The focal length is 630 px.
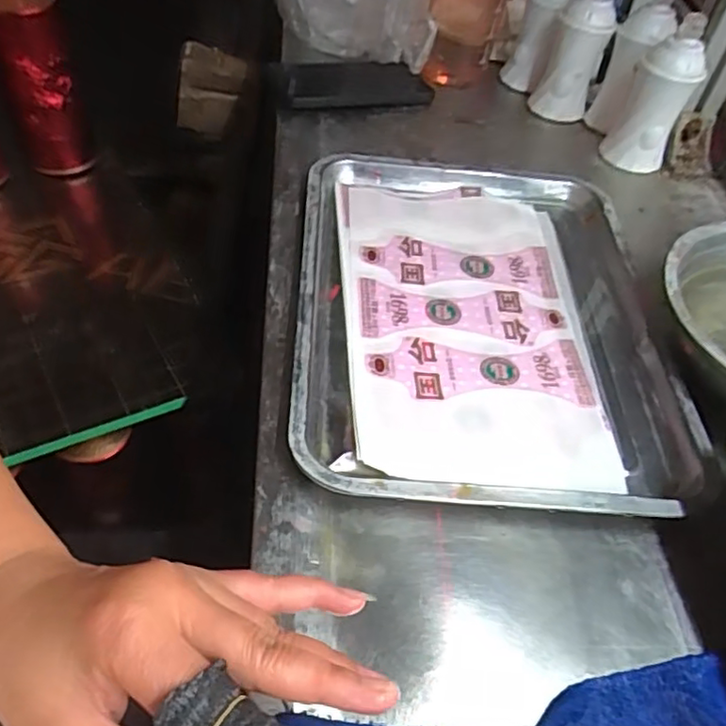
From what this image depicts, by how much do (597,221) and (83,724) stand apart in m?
0.53

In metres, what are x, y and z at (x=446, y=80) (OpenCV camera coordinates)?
(0.090, -0.302, 0.761)

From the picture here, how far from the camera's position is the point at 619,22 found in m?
0.69

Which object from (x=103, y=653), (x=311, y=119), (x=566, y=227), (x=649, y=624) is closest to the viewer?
(x=103, y=653)

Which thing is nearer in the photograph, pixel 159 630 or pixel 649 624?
pixel 159 630

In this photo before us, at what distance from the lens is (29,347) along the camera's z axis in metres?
0.59

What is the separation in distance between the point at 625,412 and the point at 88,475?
0.46 m

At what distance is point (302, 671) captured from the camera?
0.660ft

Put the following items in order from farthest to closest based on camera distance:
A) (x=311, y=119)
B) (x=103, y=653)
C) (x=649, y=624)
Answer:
(x=311, y=119)
(x=649, y=624)
(x=103, y=653)

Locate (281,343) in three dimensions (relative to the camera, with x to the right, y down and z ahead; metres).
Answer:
(-0.056, -0.011, 0.426)

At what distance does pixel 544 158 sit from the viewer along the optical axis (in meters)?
0.69

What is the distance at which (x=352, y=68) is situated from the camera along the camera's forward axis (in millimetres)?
730

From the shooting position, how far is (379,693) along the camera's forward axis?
0.659ft

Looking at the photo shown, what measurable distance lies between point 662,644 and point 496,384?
0.610 feet

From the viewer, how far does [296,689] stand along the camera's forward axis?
0.20 m

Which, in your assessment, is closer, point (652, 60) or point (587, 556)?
point (587, 556)

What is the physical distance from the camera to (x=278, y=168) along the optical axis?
580 mm

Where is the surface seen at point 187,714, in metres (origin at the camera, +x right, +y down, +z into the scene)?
(-0.054, 0.108, 0.175)

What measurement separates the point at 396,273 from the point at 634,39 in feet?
1.21

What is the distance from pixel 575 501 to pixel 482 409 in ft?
0.28

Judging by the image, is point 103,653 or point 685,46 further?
point 685,46

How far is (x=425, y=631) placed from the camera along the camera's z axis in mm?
305

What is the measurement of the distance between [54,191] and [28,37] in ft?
0.53
